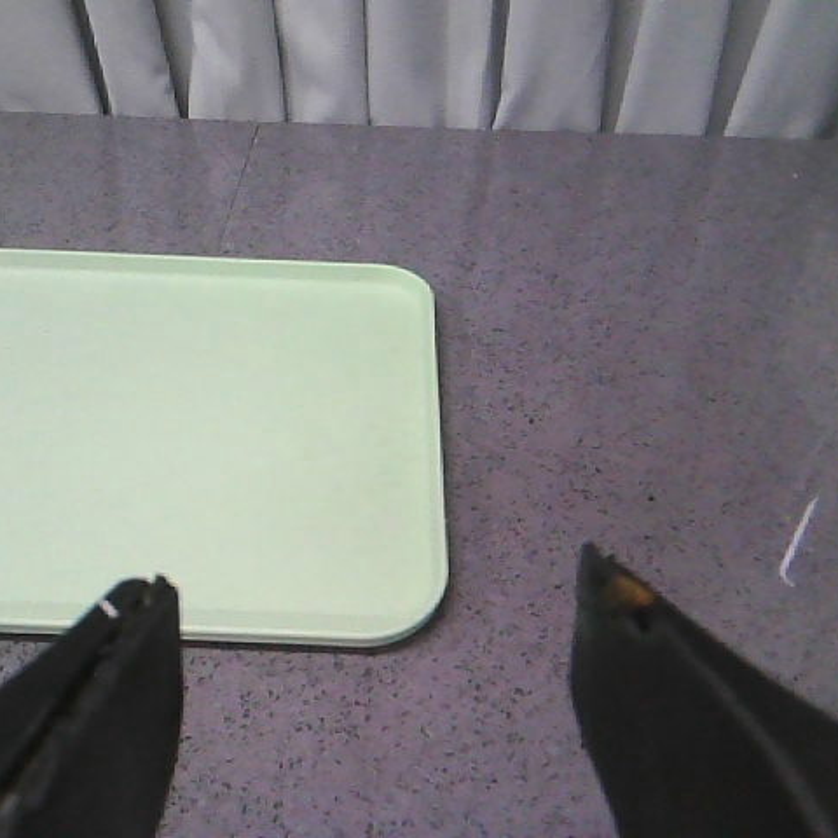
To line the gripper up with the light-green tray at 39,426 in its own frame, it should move 158 millimetres to the left and 89 millimetres down.
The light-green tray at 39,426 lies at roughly 419 millimetres from the camera.
